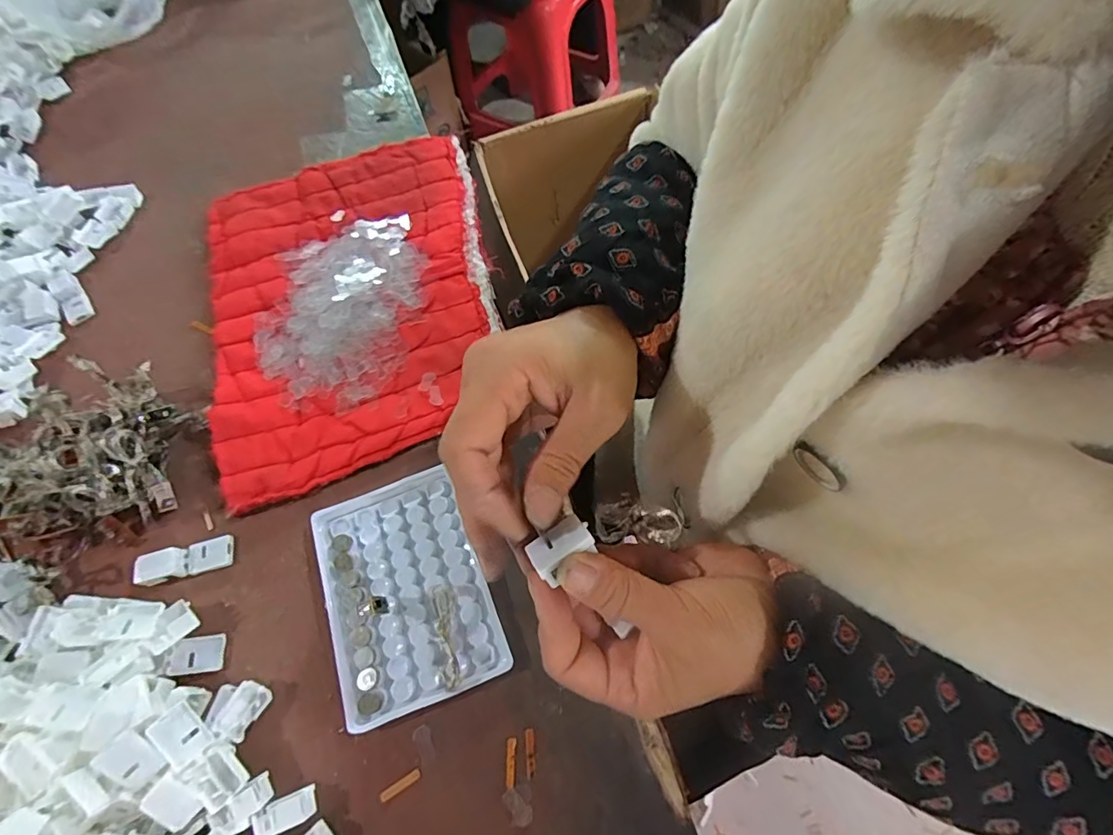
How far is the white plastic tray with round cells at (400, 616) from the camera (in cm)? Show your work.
Edges: (357, 496), (434, 703)
Physical span ≈ 13.2 cm
Apparent span = √((434 − 357)² + (703 − 496)²) = 221 px
Focal length ≈ 510 px
Depth = focal length × physical span / apparent span = 510 × 13.2 / 221 = 30.5 cm
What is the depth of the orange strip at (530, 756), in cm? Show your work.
Edges: (529, 728), (531, 778)
Physical span ≈ 2.7 cm
Apparent span = √((531 − 529)² + (778 − 728)²) = 50 px
Depth = focal length × physical span / apparent span = 510 × 2.7 / 50 = 27.5 cm
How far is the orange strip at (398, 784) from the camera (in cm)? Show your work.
Edges: (379, 800), (421, 771)
Physical span ≈ 2.6 cm
Apparent span = √((421 − 379)² + (800 − 771)²) = 51 px
Depth = focal length × physical span / apparent span = 510 × 2.6 / 51 = 26.0 cm
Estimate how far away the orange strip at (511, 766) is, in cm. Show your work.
Edges: (512, 736), (509, 790)
Physical span ≈ 2.8 cm
Apparent span = √((512 − 509)² + (790 − 736)²) = 54 px
Depth = focal length × physical span / apparent span = 510 × 2.8 / 54 = 26.4 cm
